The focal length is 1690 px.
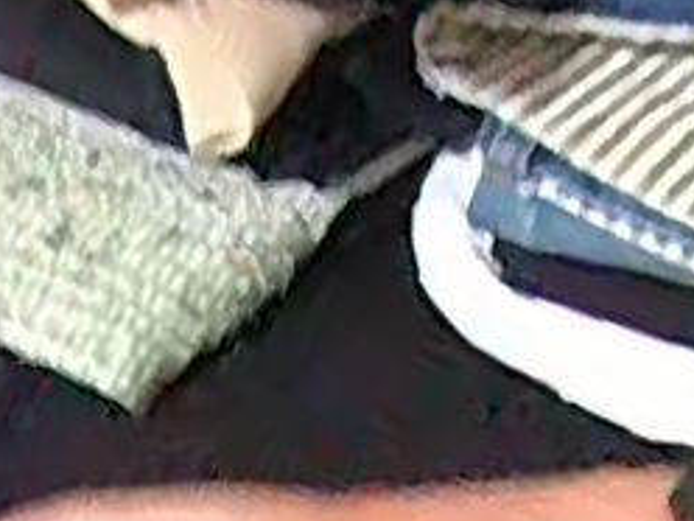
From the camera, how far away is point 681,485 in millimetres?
283

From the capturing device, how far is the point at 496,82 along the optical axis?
1.733ft

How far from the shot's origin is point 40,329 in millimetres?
564

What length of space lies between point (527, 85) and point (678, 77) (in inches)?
1.85

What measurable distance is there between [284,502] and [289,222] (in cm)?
32.6

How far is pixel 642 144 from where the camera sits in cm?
50.6

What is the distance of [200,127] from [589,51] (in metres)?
0.130

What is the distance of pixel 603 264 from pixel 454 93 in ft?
0.231

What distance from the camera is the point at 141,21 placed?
1.902 feet

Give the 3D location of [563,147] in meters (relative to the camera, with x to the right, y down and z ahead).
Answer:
(0.066, -0.034, 0.512)

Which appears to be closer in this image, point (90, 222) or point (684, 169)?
point (684, 169)

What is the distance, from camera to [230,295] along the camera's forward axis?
0.571 m

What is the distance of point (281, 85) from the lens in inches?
21.45

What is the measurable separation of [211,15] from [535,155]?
116 millimetres

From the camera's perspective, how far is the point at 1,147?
1.999ft

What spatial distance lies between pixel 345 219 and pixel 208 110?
0.067m

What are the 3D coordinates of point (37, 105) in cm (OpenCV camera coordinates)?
(-11.3, -5.7, 62.7)

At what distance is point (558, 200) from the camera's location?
518mm

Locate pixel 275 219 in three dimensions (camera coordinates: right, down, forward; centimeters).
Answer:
(-2.5, -1.4, 58.7)
